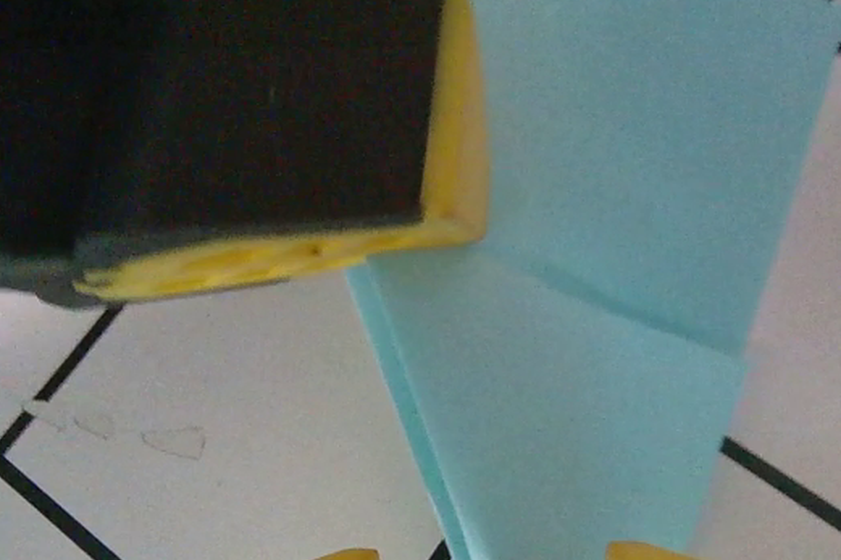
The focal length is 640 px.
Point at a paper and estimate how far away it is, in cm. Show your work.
Pixel: (560, 360)
Opposite edges: (370, 262), (739, 378)
Size in the image = √((739 - 370)² + (378 - 262)²) = 387 px
Real size ≈ 8.9 cm
Distance = focal length × real size / size in the image = 640 × 8.9 / 387 = 14.7 cm
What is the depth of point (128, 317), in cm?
15.5
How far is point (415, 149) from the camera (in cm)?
8.0
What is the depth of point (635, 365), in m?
0.143
